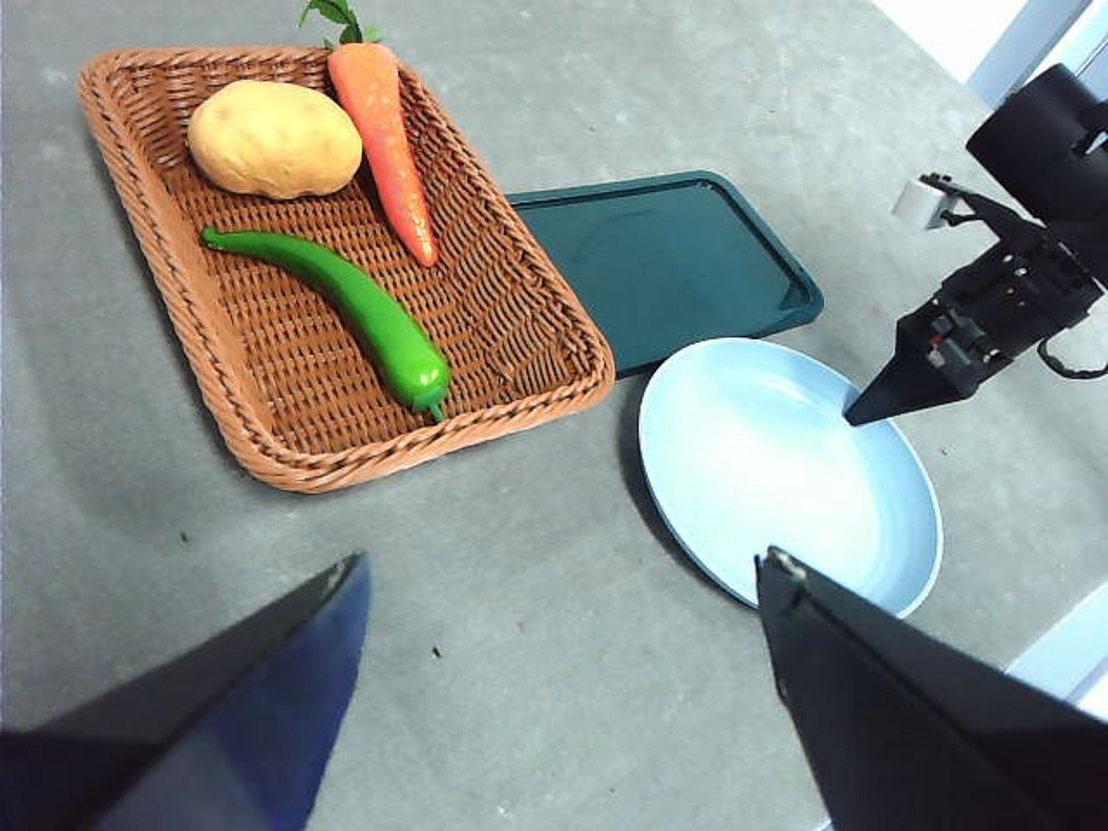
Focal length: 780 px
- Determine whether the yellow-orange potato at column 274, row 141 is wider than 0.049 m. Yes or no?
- yes
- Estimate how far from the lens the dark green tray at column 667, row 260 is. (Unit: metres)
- 0.571 m
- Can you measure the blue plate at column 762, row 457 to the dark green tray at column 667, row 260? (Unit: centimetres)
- 16.9 cm
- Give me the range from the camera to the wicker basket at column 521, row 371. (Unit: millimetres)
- 439 mm
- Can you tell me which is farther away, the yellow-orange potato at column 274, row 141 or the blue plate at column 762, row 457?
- the blue plate
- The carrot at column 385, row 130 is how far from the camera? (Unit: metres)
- 0.462 m
